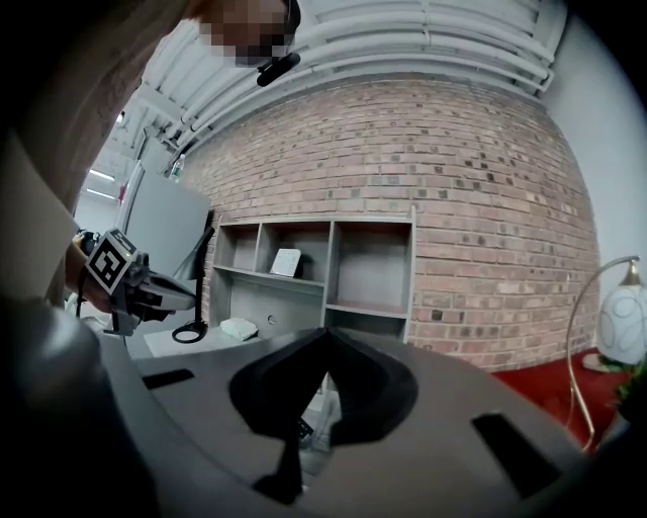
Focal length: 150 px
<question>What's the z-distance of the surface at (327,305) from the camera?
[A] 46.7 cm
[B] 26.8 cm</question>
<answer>A</answer>
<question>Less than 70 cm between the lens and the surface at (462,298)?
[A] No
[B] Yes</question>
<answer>B</answer>
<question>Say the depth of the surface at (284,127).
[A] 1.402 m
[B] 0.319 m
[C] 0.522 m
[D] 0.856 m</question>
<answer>D</answer>
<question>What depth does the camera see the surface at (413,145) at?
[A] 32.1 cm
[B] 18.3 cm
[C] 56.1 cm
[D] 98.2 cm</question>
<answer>C</answer>
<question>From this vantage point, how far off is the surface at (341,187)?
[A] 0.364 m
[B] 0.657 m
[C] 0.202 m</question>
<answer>B</answer>
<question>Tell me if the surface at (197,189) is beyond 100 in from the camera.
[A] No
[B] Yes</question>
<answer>A</answer>
